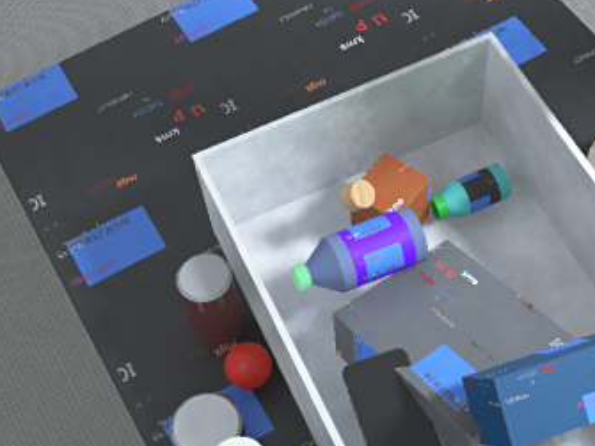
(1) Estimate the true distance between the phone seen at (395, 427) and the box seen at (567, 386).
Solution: approximately 0.6 ft
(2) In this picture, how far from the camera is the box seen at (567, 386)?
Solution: approximately 3.6 ft
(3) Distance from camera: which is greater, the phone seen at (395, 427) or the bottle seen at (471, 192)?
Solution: the bottle
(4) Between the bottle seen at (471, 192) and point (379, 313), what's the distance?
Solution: approximately 0.8 ft
